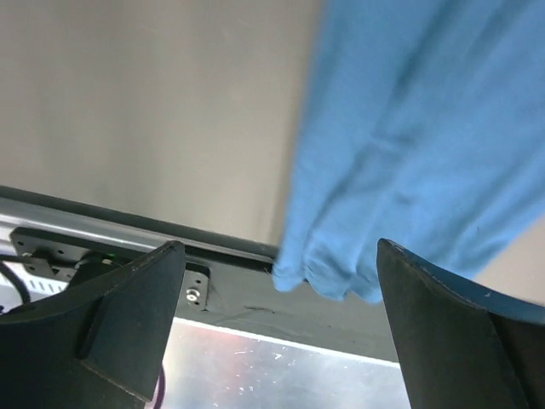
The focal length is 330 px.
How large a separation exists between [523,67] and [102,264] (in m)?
0.36

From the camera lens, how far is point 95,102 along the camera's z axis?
0.23 m

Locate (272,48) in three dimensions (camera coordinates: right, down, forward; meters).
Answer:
(-0.002, -0.093, 0.195)

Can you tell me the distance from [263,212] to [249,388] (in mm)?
354

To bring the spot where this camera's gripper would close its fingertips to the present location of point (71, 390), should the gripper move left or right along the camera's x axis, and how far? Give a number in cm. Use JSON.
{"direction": "left", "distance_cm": 4.6}

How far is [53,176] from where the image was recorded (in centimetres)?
28.1

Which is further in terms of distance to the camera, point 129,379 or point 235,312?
point 235,312

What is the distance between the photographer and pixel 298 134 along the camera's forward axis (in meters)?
0.23

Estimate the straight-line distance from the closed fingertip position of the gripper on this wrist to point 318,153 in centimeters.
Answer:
10.9

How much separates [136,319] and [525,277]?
33.4 centimetres

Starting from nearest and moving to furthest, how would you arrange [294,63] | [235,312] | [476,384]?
1. [476,384]
2. [294,63]
3. [235,312]

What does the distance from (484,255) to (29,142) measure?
0.39 m

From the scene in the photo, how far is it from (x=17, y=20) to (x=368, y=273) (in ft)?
1.02

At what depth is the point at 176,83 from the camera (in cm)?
21.6

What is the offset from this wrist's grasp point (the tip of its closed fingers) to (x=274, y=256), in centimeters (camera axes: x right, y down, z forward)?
(-0.3, 3.1, 17.1)

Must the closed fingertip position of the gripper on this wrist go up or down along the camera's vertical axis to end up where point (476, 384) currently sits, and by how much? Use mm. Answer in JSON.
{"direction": "down", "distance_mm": 20}

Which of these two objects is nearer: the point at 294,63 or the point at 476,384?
the point at 476,384

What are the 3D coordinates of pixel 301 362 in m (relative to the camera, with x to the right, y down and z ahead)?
(0.033, 0.206, 0.433)

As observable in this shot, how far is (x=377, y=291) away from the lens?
0.30m

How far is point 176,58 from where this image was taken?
0.20 meters

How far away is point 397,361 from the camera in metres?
0.40

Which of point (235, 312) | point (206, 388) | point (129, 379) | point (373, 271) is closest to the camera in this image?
point (129, 379)

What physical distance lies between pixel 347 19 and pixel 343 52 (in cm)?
1.7

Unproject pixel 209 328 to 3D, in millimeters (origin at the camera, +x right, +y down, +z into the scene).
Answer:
(-81, 150, 402)

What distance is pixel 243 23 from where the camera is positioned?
18.8cm

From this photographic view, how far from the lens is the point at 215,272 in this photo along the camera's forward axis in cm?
33.8
